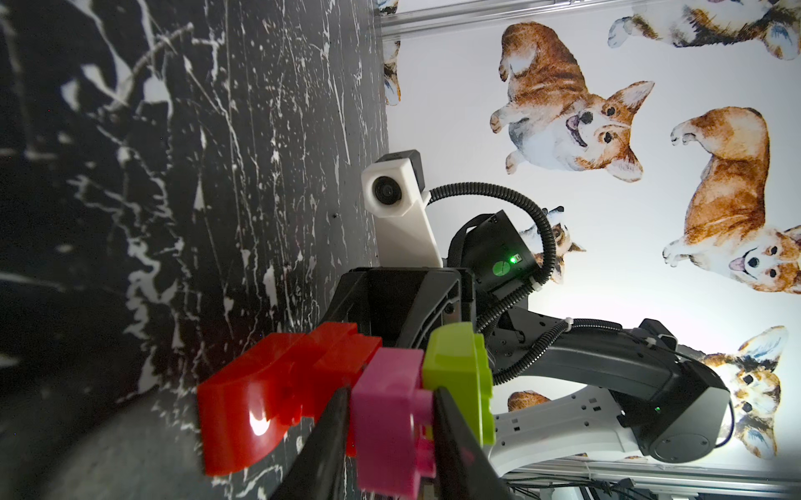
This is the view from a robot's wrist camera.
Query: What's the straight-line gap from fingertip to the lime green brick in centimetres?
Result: 2.5 centimetres.
